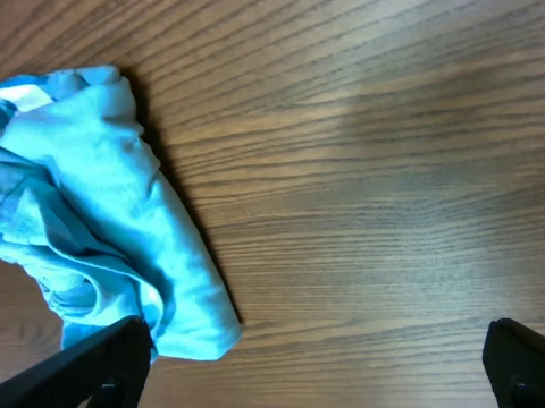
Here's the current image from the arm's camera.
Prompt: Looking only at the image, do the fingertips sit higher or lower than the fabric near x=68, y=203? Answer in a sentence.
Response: In the image, the fingertips appear lower than the fabric near x=68, y=203.

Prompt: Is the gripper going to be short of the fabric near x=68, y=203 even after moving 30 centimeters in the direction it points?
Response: no

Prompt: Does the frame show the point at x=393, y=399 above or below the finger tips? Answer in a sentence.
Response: In the frame, the point at x=393, y=399 is below the finger tips.

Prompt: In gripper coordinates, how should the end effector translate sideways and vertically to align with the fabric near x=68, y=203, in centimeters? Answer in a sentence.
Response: To line the gripper up with the fabric near x=68, y=203 in its own frame, it should move 16.5 centimeters to the left and 2.9 centimeters down.

